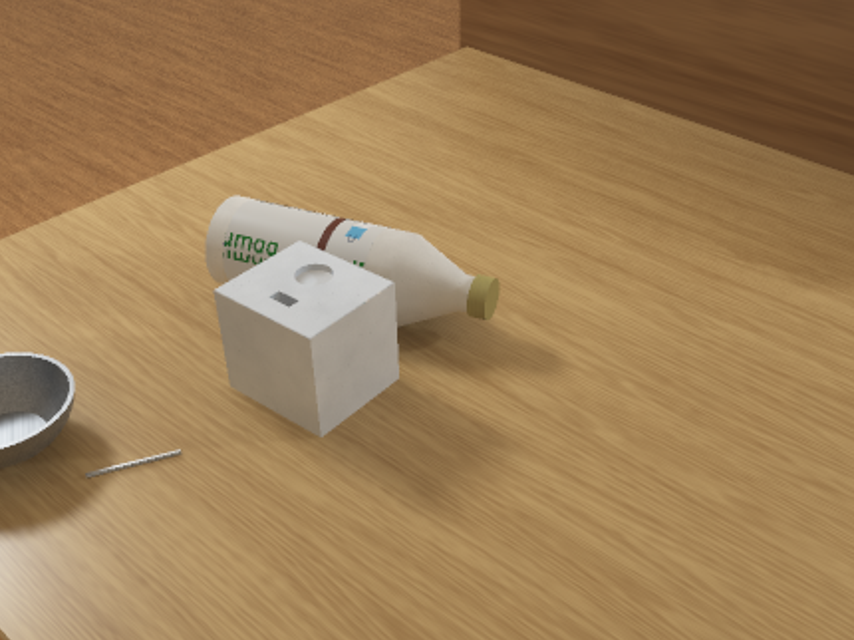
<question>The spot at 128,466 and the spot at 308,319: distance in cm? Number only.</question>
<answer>14.3</answer>
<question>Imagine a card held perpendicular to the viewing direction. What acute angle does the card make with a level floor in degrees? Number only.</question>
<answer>55</answer>
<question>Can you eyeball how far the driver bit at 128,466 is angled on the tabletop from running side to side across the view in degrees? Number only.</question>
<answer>20</answer>
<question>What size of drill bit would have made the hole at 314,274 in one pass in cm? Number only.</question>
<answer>2.6</answer>
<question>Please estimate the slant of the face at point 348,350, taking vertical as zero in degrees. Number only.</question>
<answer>0</answer>
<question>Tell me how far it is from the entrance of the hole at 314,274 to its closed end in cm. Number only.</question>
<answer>0.5</answer>
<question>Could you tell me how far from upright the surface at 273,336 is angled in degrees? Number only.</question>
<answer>0</answer>
